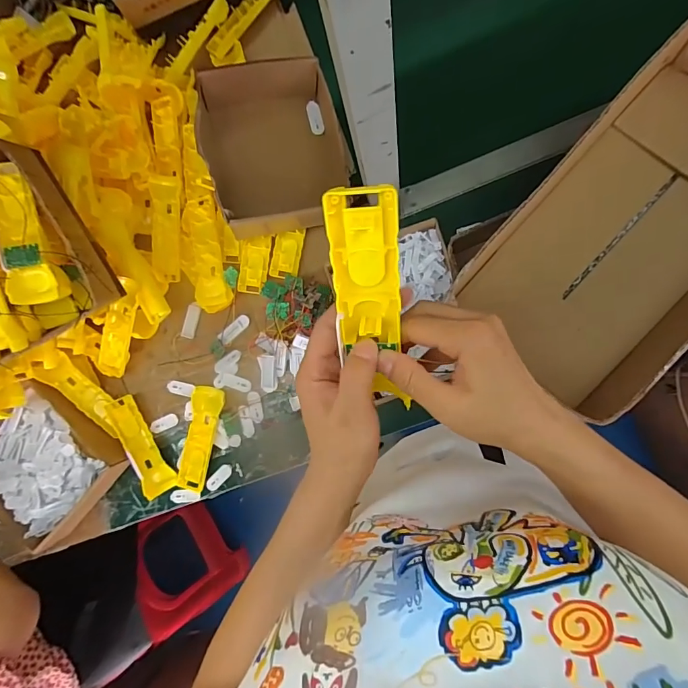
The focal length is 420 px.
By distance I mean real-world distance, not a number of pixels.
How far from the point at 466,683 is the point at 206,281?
567 millimetres

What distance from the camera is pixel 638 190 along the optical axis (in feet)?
1.643

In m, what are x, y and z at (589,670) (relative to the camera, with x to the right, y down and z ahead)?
(0.098, 0.131, 0.167)

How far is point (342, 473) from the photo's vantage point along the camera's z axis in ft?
0.929

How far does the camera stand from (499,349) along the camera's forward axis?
267 mm

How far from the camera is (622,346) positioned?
1.639ft

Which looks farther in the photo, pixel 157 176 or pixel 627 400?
pixel 157 176

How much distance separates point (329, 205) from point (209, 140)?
43.5 centimetres

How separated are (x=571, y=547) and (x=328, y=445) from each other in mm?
151

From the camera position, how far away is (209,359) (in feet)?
2.168

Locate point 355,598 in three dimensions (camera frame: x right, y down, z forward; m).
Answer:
(0.006, 0.127, 0.209)

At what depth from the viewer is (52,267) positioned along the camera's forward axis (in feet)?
1.616

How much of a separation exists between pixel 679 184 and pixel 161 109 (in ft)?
2.330

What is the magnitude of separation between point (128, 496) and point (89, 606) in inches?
11.38

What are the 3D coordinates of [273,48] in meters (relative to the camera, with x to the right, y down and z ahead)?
(-0.109, -0.456, 0.643)

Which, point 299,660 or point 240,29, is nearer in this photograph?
point 299,660

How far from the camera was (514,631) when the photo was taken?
184 mm

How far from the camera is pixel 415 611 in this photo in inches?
7.83

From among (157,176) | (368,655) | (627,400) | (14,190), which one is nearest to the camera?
(368,655)

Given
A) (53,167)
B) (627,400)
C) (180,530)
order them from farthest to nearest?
(180,530) → (53,167) → (627,400)

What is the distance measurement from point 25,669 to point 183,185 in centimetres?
80.8

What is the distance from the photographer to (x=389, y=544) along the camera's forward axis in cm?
24.9

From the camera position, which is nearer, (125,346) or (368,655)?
(368,655)
